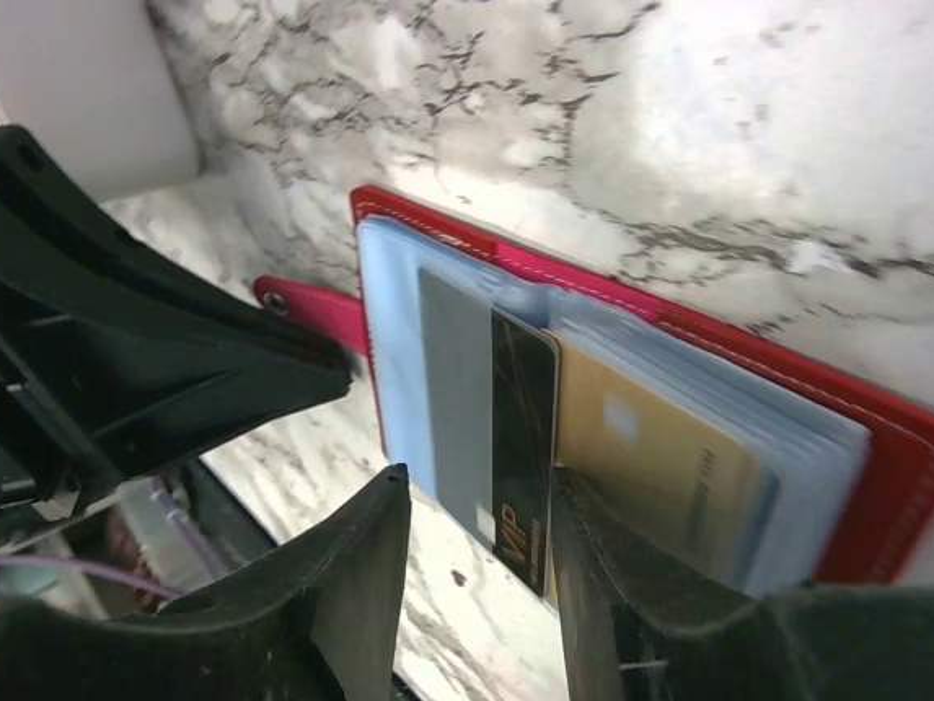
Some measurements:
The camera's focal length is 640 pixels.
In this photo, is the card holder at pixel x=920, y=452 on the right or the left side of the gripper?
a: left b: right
b: right
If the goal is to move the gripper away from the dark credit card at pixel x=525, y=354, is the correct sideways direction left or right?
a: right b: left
b: left
